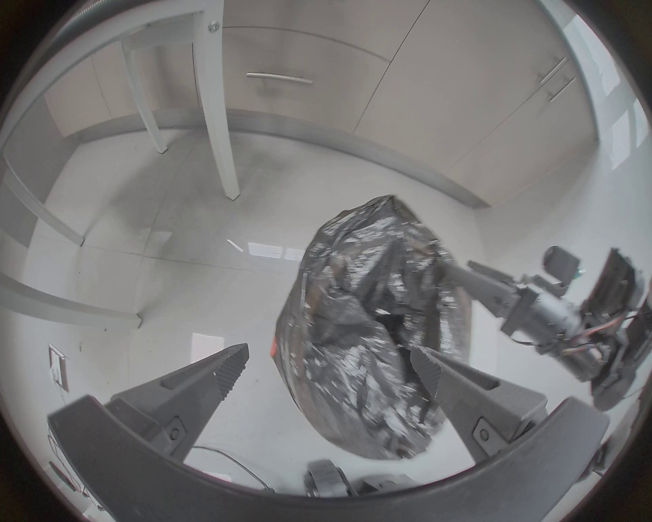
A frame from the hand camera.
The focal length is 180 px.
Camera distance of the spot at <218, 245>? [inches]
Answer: 13.9 inches
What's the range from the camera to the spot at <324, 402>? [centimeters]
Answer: 10.6 centimeters
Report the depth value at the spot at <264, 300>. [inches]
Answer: 13.8 inches
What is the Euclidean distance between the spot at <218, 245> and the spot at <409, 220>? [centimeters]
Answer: 37.6 centimeters
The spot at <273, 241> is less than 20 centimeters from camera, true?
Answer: no
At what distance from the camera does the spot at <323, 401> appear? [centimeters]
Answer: 10.6 centimeters
